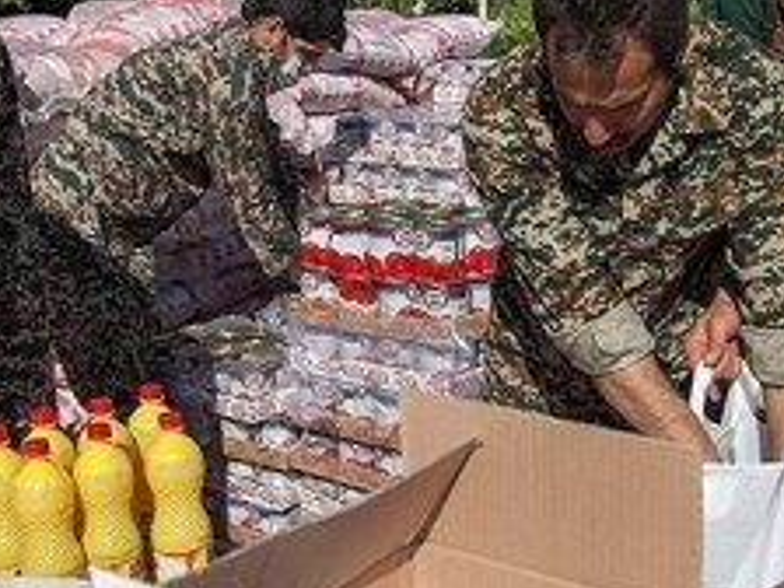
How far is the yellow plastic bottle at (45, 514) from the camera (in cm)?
179.5
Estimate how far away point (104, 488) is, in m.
1.836
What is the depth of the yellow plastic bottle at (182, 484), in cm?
188.0
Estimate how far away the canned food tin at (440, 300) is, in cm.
361.5
